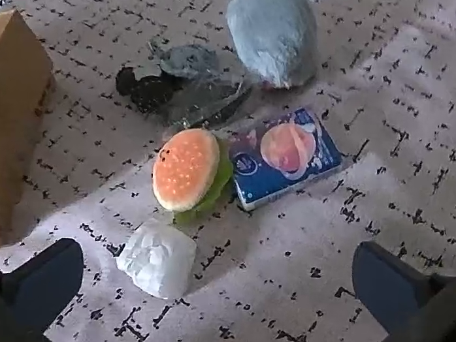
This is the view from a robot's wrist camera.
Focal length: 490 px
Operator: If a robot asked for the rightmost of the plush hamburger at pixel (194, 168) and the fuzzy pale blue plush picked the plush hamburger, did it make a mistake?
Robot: yes
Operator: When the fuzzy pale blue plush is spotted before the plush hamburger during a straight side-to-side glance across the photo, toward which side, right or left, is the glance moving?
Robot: left
